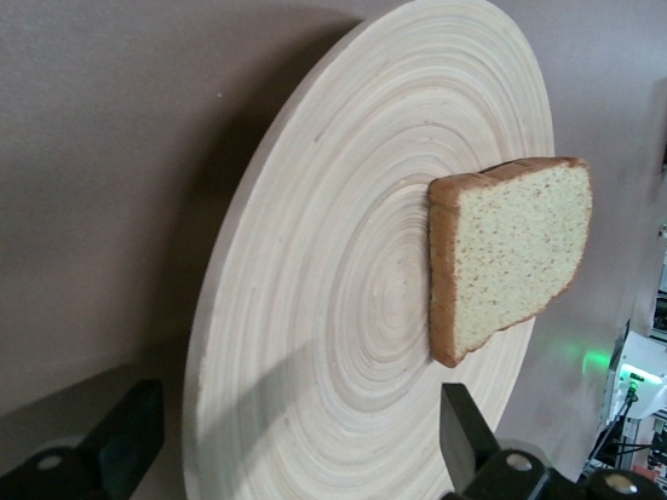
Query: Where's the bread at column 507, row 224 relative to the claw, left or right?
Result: right
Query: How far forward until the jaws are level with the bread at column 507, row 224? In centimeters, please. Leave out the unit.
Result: 11.9
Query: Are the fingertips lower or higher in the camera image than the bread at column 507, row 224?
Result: lower
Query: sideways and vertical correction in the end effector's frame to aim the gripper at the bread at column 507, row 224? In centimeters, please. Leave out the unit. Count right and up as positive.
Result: (11.4, 4.6)
